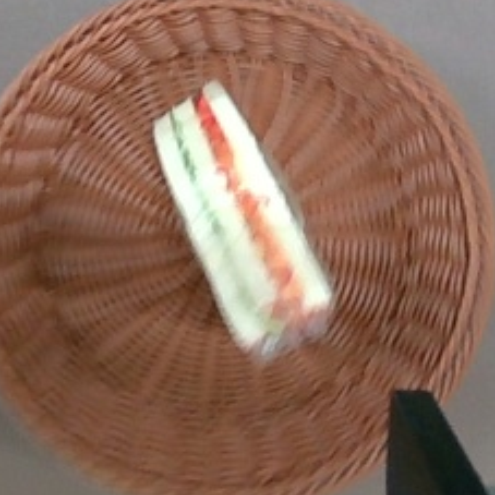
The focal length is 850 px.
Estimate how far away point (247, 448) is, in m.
0.49
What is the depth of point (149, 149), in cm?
49.5
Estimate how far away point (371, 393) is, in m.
0.48
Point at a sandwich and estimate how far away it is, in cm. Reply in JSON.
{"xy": [240, 216], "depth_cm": 40.7}
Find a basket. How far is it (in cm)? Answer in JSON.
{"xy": [53, 295], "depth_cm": 50.0}
